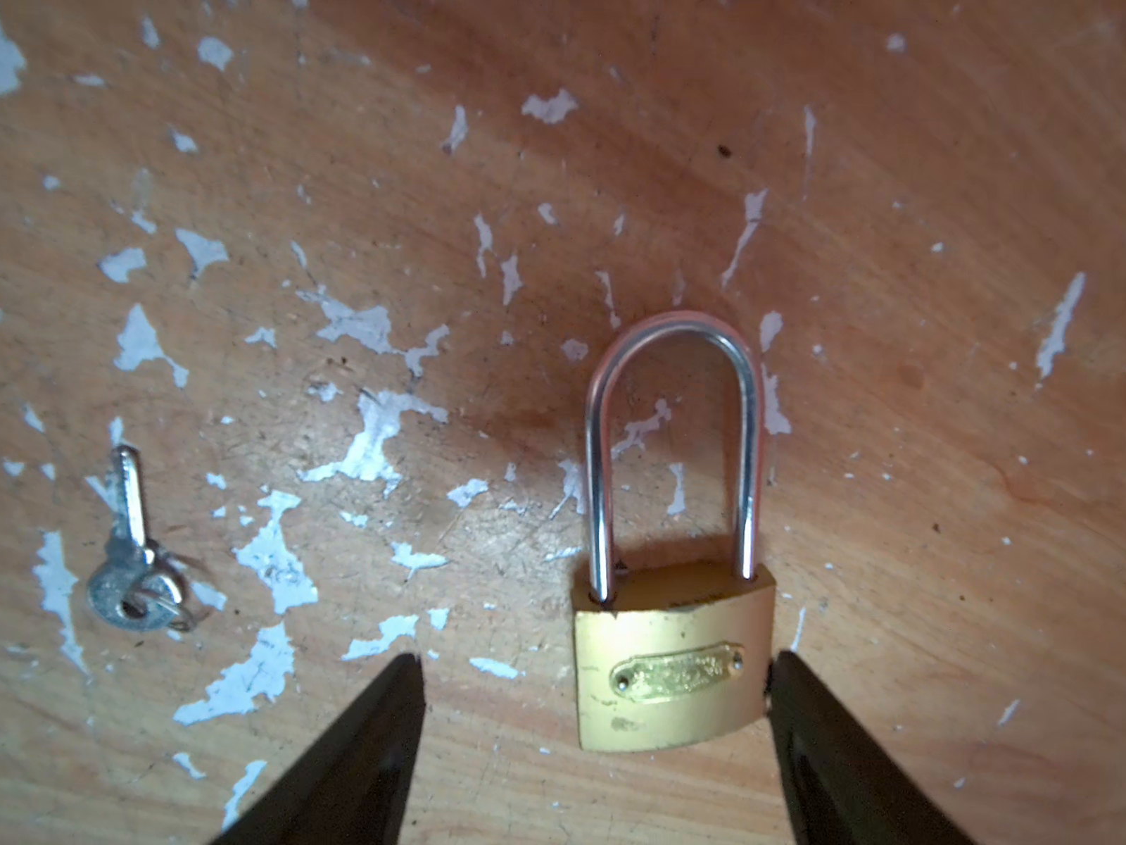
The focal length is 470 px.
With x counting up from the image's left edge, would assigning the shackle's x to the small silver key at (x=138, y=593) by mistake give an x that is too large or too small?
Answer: too large
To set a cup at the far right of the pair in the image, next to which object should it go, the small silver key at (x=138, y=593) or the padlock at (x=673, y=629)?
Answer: the padlock
